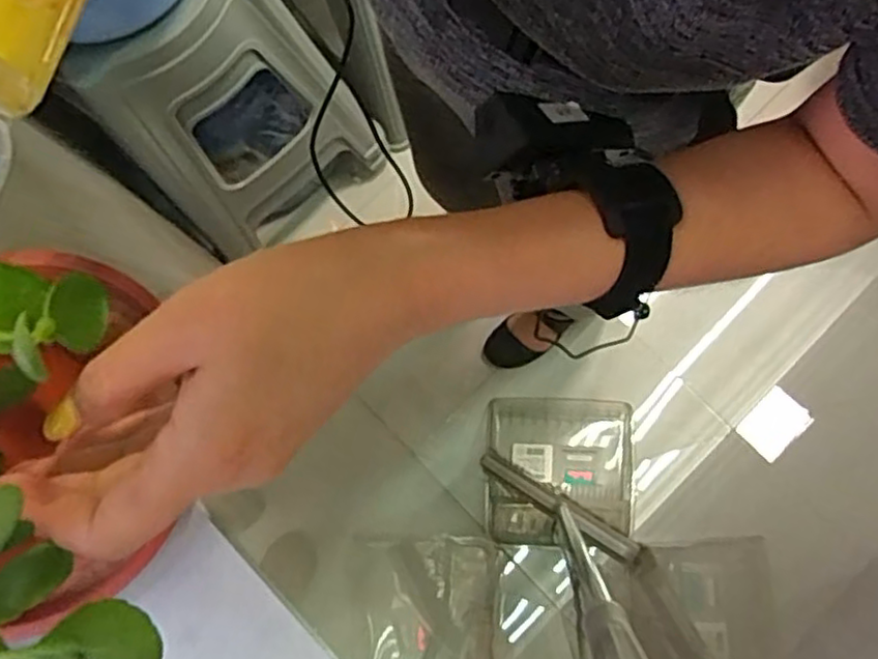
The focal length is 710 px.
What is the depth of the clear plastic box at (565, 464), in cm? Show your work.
Endpoints: (485, 454), (633, 454)
True span ≈ 26.2 cm
Span in pixels = 633 - 485 = 148 px
Distance = focal length * true span / span in pixels = 710 * 26.2 / 148 = 125.7 cm
